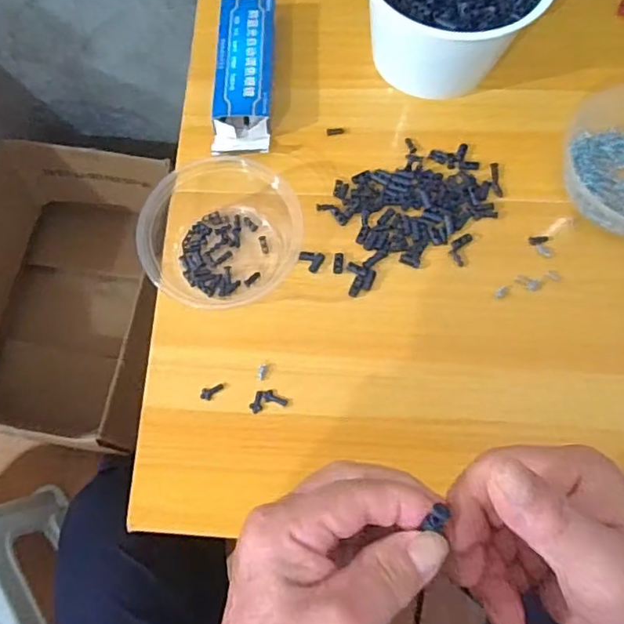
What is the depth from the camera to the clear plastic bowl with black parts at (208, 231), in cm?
52.1
